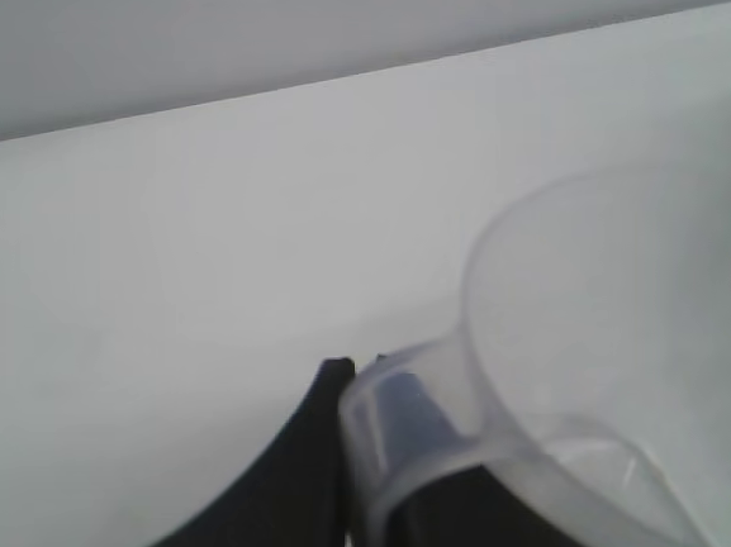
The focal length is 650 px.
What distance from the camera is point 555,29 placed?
0.36m

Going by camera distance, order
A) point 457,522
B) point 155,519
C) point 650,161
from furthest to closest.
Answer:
point 650,161 > point 155,519 > point 457,522

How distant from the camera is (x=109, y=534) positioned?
0.539ft

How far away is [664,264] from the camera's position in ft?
0.75

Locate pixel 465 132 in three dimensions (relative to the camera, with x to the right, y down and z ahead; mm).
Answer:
(44, -63, 289)

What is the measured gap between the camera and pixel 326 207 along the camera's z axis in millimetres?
255

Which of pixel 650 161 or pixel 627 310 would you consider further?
pixel 650 161

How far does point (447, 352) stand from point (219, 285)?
0.270 ft

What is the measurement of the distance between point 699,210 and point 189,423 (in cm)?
19.4

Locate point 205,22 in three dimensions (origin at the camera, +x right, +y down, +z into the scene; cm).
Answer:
(-7.5, -11.8, 30.6)

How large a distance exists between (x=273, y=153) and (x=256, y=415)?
135mm

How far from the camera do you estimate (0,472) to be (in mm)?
179

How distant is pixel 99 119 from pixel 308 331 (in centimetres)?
18.1

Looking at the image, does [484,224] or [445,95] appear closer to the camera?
[484,224]

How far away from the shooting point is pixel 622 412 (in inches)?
7.59

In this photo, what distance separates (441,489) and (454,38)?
31.2cm

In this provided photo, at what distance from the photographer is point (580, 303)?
0.22 m

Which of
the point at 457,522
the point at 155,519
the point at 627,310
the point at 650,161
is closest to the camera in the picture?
the point at 457,522

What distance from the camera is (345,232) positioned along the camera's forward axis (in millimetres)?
243

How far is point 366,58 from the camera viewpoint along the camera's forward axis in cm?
34.0

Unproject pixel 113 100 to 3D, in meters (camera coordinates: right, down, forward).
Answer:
(-0.121, -0.083, 0.315)

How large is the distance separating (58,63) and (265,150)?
104 mm
